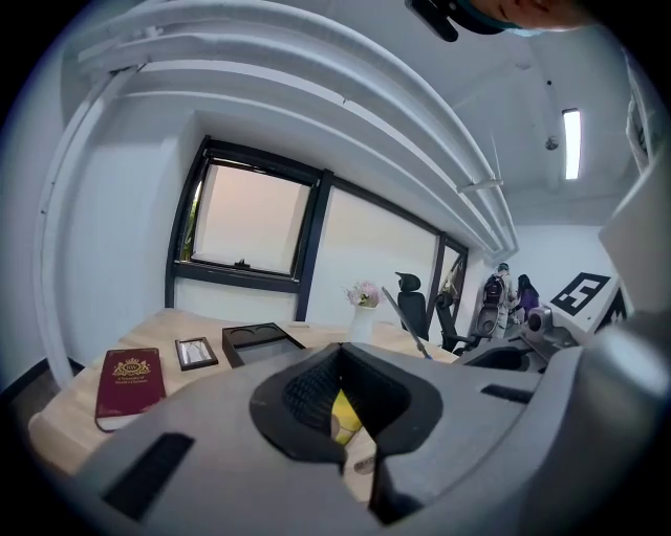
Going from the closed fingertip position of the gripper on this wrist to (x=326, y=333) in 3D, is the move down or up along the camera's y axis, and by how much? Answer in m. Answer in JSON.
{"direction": "down", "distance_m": 0.290}

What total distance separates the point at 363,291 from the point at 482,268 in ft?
9.324

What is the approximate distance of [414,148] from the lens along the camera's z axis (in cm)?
92.8

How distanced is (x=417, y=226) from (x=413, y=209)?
0.922ft

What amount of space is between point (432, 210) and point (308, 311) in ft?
4.912

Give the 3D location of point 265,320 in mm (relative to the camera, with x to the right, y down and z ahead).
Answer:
(-523, 398, 1076)

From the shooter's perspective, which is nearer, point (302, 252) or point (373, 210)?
point (302, 252)

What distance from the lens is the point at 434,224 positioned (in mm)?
1734

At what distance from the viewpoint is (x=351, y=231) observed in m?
1.326

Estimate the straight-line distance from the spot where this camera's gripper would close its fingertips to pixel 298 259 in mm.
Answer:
1088

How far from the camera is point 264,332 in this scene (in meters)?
0.509

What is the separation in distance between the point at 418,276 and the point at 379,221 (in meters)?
0.863

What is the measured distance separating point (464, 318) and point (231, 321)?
3069 mm

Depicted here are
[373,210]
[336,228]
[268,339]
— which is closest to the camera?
[268,339]

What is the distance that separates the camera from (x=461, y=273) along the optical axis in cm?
230.1

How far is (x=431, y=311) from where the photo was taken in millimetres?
1883

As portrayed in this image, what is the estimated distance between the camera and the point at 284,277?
3.615 ft

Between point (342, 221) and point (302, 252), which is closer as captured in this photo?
point (302, 252)

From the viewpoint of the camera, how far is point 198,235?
0.945 m

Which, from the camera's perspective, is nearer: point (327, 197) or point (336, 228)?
point (327, 197)

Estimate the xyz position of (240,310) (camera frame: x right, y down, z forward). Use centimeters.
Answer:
(-67.7, 30.7, 99.5)

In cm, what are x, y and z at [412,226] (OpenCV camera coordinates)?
(85.4, -45.7, 166.7)

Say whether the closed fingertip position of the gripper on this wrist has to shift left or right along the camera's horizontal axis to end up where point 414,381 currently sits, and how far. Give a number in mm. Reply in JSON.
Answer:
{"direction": "right", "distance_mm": 24}

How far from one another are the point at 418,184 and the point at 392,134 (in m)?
0.542

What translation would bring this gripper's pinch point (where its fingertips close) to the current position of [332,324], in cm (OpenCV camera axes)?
(-4.2, 42.9, 117.9)

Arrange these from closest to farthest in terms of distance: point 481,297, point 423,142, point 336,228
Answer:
point 423,142, point 336,228, point 481,297

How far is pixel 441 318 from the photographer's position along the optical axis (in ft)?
4.217
